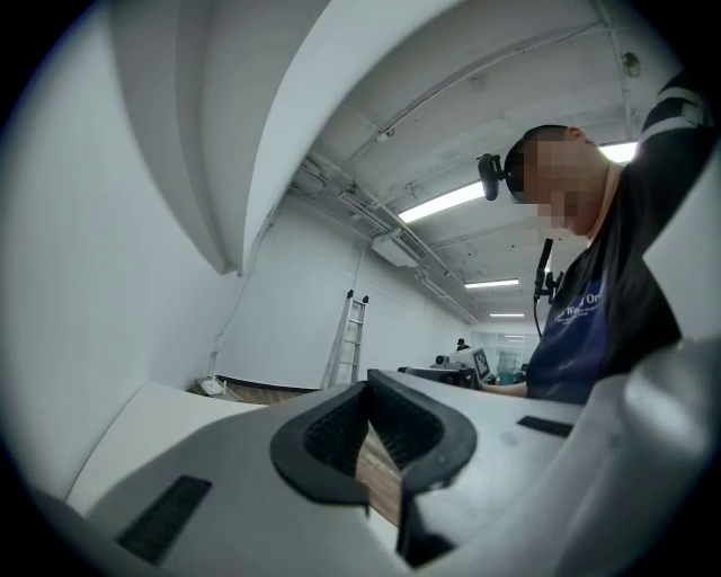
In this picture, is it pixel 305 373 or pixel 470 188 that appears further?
pixel 305 373

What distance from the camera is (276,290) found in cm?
238.2

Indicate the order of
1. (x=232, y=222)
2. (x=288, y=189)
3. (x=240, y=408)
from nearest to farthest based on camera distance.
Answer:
(x=240, y=408)
(x=232, y=222)
(x=288, y=189)

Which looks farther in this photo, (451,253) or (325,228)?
(451,253)

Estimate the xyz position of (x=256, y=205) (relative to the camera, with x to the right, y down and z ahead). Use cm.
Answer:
(-49.2, -38.3, 66.3)

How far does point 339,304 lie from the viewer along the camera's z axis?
3.023m

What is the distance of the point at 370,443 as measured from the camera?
63.08 inches

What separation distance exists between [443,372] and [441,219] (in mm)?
3143

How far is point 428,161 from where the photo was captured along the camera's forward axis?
177.7 centimetres

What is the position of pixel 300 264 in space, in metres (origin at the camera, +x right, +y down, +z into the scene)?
(-1.016, -0.398, 2.630)

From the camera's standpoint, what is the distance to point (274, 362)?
2.288m

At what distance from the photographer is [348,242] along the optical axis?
3227mm

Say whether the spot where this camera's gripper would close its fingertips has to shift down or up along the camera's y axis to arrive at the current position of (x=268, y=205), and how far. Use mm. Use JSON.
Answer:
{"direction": "up", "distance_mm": 708}

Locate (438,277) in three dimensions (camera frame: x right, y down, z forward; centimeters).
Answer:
(202.7, -30.3, 437.6)

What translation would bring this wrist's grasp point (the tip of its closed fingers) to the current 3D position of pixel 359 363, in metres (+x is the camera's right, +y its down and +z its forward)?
(-0.074, 1.313, 2.868)

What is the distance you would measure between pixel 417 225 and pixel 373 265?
1.191m

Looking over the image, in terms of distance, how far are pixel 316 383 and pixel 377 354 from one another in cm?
139.6

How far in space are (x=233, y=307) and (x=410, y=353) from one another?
3882mm

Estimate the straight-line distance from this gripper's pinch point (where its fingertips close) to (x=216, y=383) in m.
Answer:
1.747

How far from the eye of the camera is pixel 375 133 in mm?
1413

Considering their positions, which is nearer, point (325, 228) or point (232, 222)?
point (232, 222)

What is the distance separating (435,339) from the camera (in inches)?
190.61

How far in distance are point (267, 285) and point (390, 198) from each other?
2218mm

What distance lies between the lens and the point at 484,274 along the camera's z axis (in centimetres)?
414.7

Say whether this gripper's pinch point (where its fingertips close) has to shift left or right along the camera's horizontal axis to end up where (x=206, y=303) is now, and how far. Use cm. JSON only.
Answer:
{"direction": "left", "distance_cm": 128.7}

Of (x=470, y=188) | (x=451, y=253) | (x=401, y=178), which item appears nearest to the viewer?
(x=470, y=188)

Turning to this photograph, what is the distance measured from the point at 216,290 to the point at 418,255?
317.8 cm
